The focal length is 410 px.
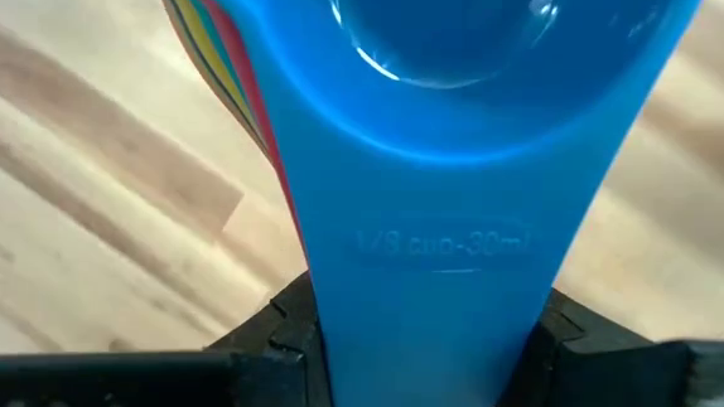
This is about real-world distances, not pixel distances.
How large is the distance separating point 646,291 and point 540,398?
244 mm

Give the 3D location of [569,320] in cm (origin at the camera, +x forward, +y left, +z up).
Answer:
(6.7, -3.4, -1.9)

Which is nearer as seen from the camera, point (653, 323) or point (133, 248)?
point (653, 323)

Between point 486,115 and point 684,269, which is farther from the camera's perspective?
point 684,269

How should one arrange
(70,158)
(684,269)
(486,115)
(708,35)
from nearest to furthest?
(486,115)
(708,35)
(684,269)
(70,158)

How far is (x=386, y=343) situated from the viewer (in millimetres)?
70

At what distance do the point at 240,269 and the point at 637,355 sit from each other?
264 mm

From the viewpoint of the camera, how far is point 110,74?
27.1 centimetres

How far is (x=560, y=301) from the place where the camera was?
7.5 centimetres

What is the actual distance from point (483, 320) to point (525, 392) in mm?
16

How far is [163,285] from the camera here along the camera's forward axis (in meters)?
0.290

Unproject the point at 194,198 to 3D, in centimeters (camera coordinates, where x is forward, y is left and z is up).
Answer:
(27.8, 11.3, 0.4)

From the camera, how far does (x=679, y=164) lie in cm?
24.2

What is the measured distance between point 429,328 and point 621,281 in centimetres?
24.4

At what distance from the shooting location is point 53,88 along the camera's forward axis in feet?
0.908

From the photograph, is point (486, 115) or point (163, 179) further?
point (163, 179)

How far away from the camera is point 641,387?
0.045 metres

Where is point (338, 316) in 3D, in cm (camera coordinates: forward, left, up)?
(6.8, 0.4, -1.9)

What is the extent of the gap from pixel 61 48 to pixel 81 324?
0.639ft

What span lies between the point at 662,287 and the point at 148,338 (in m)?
0.349

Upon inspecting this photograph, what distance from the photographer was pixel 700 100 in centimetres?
23.5

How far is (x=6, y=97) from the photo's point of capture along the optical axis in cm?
28.1

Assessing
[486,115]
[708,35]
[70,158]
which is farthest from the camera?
[70,158]
